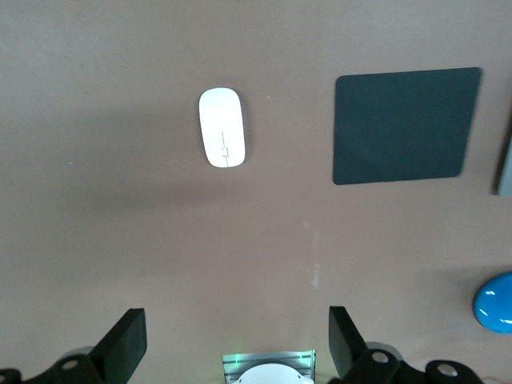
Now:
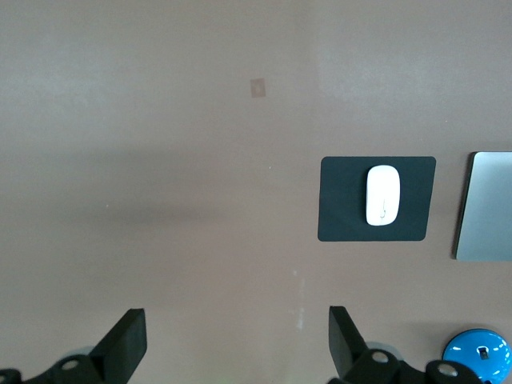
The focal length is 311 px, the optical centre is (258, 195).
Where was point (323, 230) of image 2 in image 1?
[339, 171]
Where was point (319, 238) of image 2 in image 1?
[335, 182]
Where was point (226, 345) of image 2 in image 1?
[234, 308]
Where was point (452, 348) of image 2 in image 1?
[485, 293]
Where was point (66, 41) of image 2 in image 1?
out of view
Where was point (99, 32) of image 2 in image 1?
out of view
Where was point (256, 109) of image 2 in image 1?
[246, 16]
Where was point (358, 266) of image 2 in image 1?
[380, 211]
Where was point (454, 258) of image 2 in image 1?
[495, 193]
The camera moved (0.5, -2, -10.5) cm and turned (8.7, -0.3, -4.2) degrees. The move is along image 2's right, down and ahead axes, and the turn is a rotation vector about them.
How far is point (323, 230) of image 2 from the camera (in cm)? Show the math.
Same point in image 1: (339, 171)
Lens distortion: small
Corrected for the turn = (339, 171) rotated by (-8.7, 0.3, 4.2) degrees = (341, 224)
Parallax in x = 341 - 323 = 18 px
Pixels from centre = 341 - 258 = 83 px
Depth = (focal length * move right - pixels from centre * move ahead) / parallax = (311 * 0.5 - 83 * (-10.5)) / 18 = (155.5 - (-871.5)) / 18 = 1027 / 18 = 57.1 cm
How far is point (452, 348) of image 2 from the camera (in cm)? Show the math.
Same point in image 1: (485, 293)
Lens distortion: small
Corrected for the turn = (485, 293) rotated by (-8.7, 0.3, 4.2) degrees = (493, 367)
Parallax in x = 493 - 452 = 41 px
Pixels from centre = 493 - 258 = 235 px
Depth = (focal length * move right - pixels from centre * move ahead) / parallax = (311 * 0.5 - 235 * (-10.5)) / 41 = (155.5 - (-2467.5)) / 41 = 2623 / 41 = 64.0 cm
